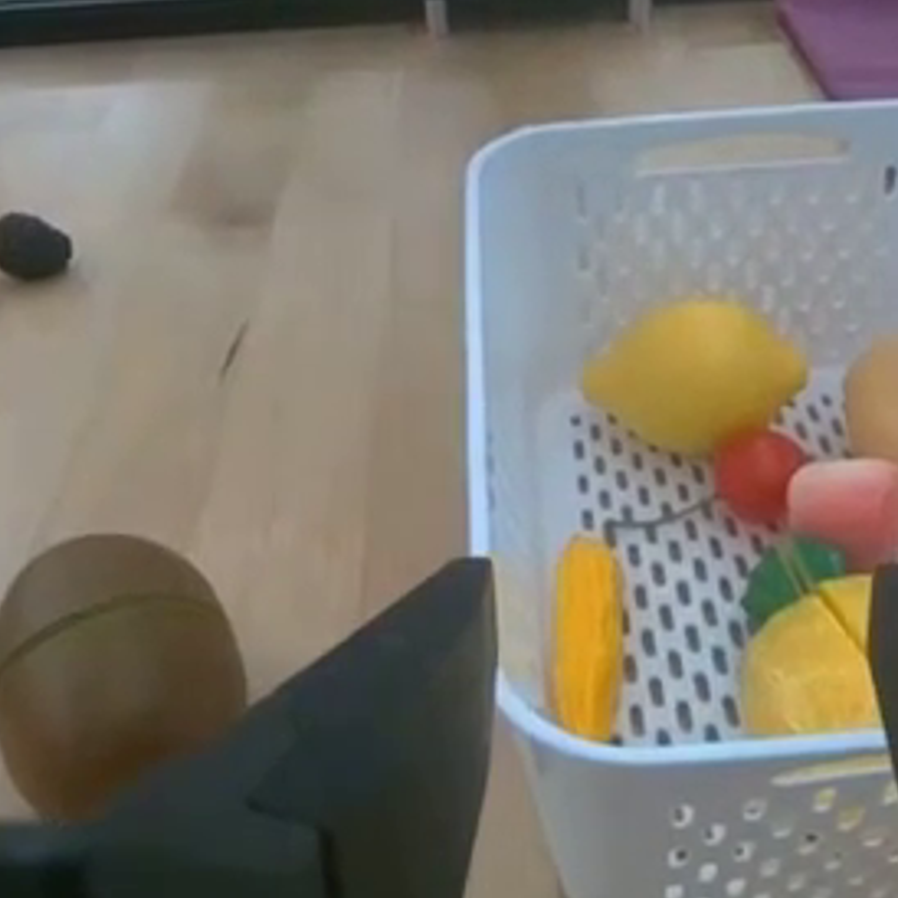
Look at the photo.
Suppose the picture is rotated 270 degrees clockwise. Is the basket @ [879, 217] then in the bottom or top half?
top
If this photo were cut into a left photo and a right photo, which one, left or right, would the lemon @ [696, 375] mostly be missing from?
left
